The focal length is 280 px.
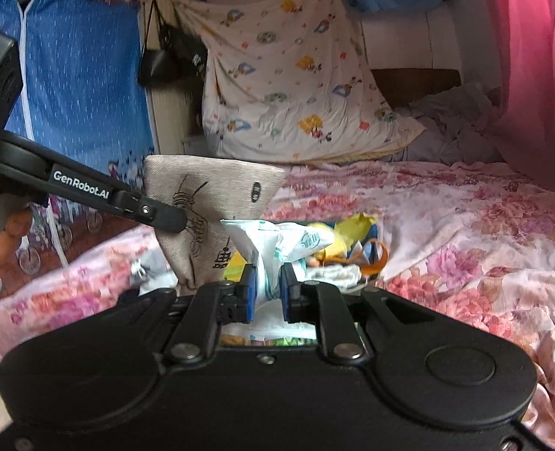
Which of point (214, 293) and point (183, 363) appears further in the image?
point (214, 293)

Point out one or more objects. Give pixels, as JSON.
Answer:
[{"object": "white tissue pack", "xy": [274, 248]}, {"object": "pouch", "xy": [211, 207]}]

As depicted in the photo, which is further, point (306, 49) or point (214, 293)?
point (306, 49)

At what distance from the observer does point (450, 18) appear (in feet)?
3.79

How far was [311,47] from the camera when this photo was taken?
1493 mm

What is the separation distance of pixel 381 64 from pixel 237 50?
99.4 centimetres

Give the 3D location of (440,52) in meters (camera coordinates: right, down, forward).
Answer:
(1.160, -1.217, 1.405)

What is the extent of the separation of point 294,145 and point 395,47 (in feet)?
3.77

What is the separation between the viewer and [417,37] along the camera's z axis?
4.661ft

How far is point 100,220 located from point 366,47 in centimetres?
195.4

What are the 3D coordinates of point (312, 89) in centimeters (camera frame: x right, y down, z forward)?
(21.3, -81.9, 150.6)

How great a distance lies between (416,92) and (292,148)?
107.7 cm

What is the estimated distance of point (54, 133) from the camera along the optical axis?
814mm

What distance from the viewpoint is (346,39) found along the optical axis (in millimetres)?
1463

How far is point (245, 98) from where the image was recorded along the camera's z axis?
1.55m

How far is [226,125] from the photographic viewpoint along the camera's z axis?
1444 millimetres

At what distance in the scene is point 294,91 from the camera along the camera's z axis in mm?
1546

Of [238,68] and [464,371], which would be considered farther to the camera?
[238,68]
